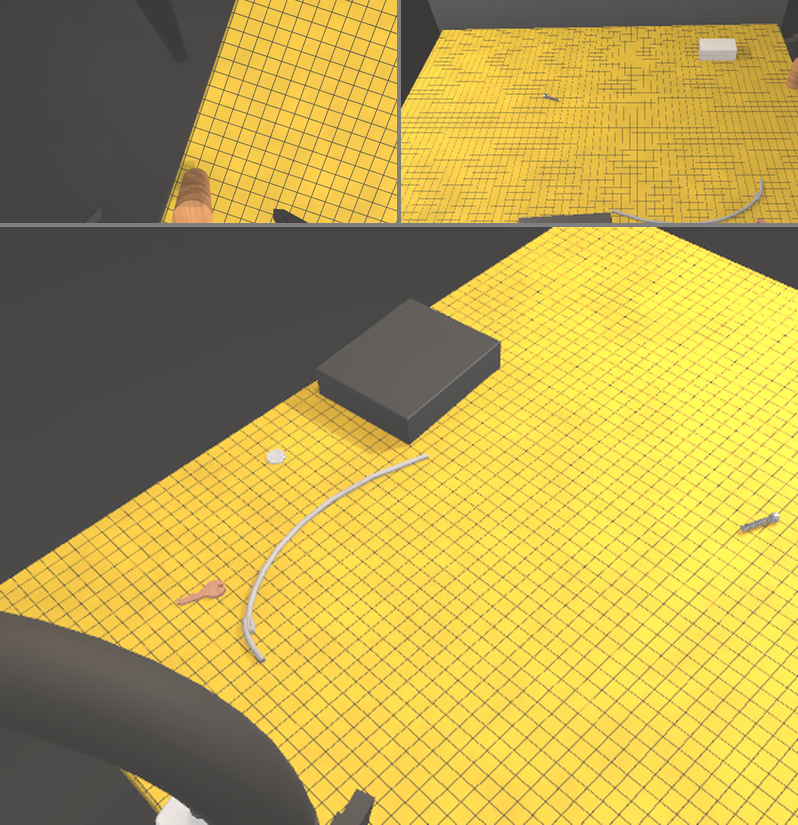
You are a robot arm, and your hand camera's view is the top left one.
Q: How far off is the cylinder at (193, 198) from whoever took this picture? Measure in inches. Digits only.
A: 5.1
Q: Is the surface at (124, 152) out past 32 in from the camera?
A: Yes
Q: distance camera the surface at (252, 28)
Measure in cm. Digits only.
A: 18.4
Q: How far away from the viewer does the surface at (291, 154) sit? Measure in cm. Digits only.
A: 18.9
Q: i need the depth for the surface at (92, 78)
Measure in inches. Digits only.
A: 41.9
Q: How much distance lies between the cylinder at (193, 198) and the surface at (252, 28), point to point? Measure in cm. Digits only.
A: 16.2
